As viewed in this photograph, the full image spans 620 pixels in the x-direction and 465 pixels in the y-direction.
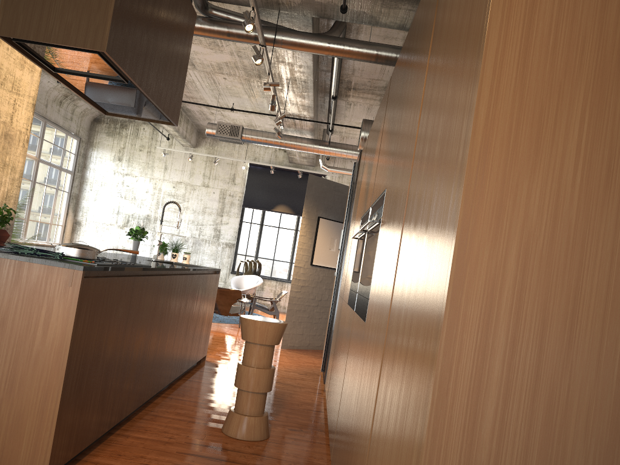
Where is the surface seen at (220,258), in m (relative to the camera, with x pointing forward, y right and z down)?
(16.84, -2.82, 0.28)

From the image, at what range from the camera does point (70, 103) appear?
15.4 metres

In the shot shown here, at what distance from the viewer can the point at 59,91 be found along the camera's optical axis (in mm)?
14606

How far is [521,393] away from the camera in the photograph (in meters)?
1.32

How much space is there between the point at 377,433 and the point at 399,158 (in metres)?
1.38

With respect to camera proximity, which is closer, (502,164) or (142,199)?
(502,164)

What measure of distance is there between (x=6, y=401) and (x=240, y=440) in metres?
1.87

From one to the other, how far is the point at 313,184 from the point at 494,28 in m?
8.27

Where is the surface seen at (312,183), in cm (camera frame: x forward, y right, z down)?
(958, 4, -118)

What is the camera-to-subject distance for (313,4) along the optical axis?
21.6ft

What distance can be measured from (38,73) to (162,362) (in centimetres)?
464

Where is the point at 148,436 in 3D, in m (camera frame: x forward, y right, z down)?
(4.07, -1.23, 1.42)

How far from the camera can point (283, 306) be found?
16747mm

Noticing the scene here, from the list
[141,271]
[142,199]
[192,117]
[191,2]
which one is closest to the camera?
[141,271]

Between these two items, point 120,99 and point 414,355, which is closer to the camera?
point 414,355

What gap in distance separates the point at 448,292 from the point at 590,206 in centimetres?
41

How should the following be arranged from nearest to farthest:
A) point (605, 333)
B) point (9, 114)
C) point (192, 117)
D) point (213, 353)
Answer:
point (605, 333) → point (9, 114) → point (213, 353) → point (192, 117)

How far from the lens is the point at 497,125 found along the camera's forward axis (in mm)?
1350

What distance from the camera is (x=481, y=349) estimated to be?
133 centimetres

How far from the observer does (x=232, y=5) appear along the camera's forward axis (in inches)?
325

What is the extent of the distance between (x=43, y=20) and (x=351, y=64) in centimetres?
735

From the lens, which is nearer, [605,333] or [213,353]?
[605,333]

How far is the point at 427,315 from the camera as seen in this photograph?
1521 mm
